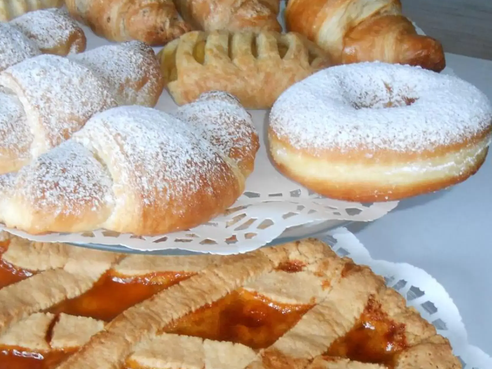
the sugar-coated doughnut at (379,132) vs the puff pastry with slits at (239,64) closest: sugar-coated doughnut
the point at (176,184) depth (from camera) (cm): 40.7
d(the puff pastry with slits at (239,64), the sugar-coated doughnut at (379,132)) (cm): 10.3
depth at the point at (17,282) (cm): 41.8
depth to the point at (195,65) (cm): 49.0
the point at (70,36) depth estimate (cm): 51.6
